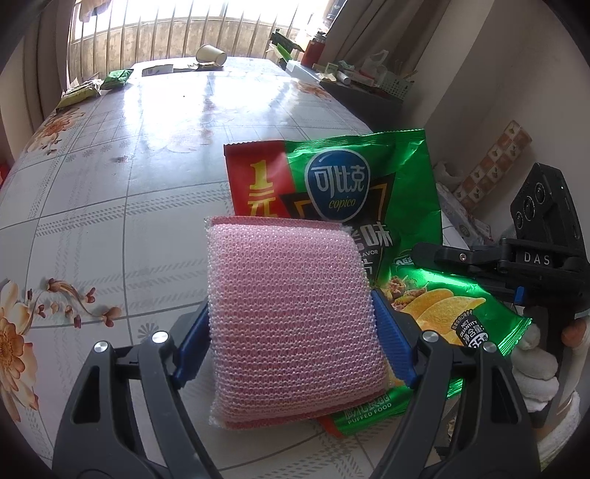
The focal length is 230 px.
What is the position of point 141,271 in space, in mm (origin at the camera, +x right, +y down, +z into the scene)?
(-95, 23, 114)

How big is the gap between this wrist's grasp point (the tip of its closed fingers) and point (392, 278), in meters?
0.072

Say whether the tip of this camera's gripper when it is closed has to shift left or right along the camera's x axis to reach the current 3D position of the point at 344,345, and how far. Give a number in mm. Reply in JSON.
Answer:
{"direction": "right", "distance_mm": 21}

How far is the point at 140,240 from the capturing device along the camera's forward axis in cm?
12.5

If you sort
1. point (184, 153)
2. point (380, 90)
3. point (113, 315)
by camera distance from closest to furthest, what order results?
point (113, 315) → point (184, 153) → point (380, 90)

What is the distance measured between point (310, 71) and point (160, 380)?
1.098 meters

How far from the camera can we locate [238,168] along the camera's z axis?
5.66 inches

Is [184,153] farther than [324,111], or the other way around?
[324,111]

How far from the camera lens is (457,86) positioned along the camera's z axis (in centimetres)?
79.3

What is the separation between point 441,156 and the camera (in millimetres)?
1294

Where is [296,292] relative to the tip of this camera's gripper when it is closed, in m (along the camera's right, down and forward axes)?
(0.000, -0.010, -0.036)

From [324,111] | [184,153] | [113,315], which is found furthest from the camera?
[324,111]

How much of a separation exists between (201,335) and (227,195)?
116 millimetres

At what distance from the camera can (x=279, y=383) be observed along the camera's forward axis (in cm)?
7.5

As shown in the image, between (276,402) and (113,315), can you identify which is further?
(113,315)

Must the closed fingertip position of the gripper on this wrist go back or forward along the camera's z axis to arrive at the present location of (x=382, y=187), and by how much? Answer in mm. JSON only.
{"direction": "forward", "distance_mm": 31}

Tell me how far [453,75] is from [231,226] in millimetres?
1350

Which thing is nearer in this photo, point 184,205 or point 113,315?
point 113,315

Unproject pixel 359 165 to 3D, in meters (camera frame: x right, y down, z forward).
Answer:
(0.046, -0.050, 0.156)

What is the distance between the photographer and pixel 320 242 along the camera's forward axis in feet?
0.372

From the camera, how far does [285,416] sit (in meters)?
0.072

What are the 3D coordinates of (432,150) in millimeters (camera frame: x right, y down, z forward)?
(894, -550, 1220)

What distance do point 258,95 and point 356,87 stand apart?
0.769 m

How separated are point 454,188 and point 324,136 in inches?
56.96

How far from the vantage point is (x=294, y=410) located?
0.072 m

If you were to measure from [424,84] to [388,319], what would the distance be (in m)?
1.411

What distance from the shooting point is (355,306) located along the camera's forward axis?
99 millimetres
